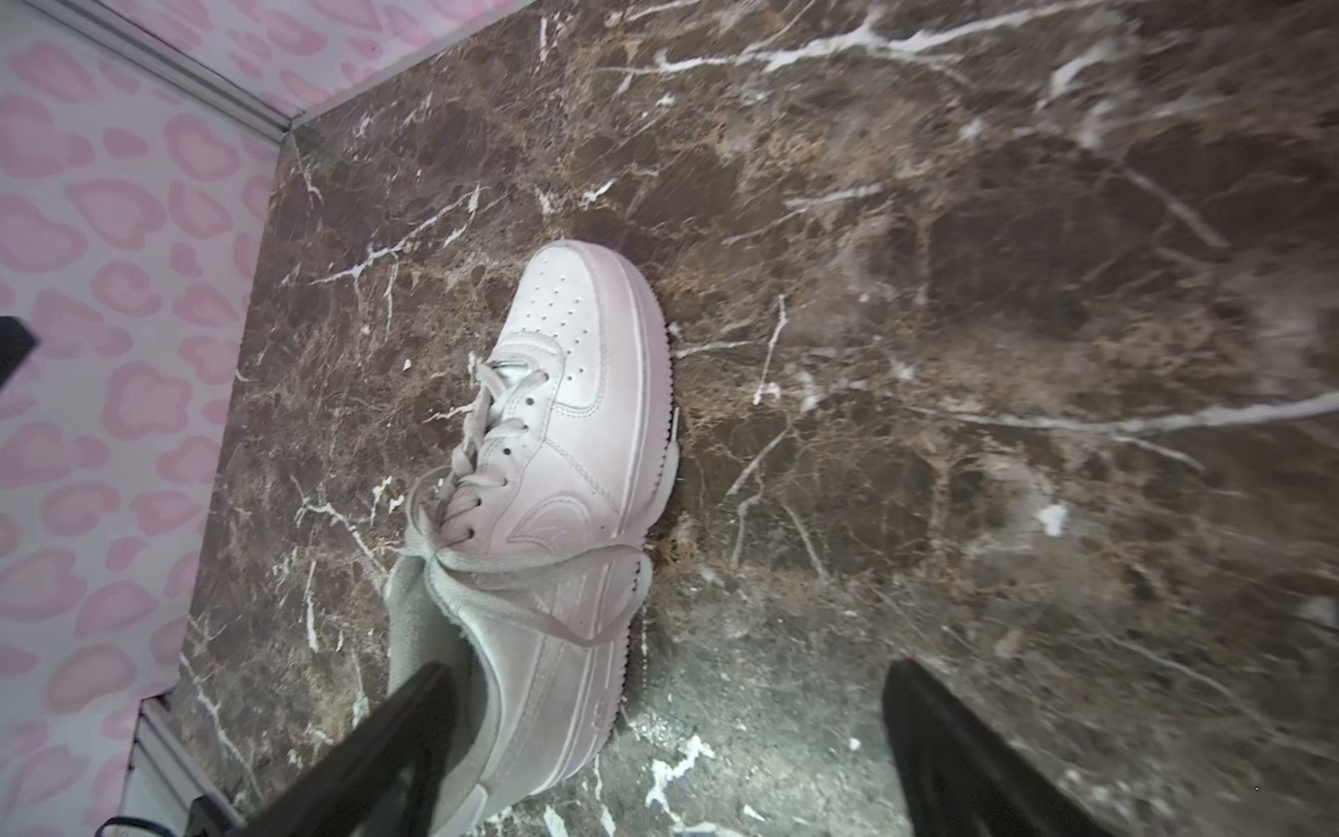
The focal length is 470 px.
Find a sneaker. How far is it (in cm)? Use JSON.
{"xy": [518, 588], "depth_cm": 20.0}
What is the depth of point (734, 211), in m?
0.267
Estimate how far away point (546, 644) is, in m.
0.203
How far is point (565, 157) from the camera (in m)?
0.342
